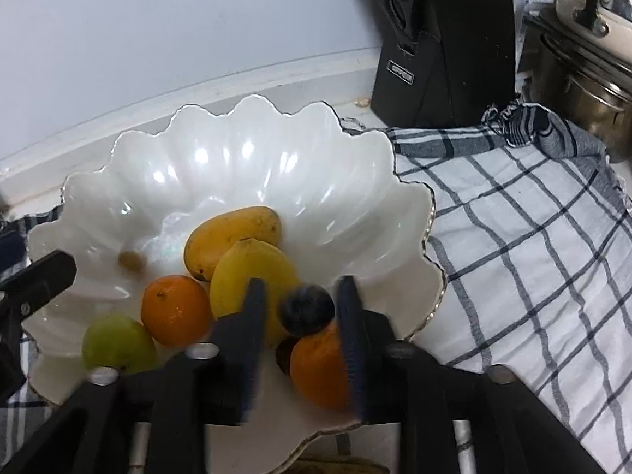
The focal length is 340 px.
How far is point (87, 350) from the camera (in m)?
0.153
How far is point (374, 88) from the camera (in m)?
0.361
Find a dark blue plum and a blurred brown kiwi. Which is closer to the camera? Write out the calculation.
Dark blue plum: pixel (306, 309), depth ≈ 11.2 cm
Blurred brown kiwi: pixel (132, 260), depth ≈ 25.1 cm
Compare the depths: 11.2 < 25.1
Closer to the camera: dark blue plum
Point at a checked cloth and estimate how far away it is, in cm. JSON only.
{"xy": [541, 260], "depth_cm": 22.5}
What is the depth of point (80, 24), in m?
0.248
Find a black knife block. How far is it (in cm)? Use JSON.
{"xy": [443, 41], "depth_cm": 25.4}
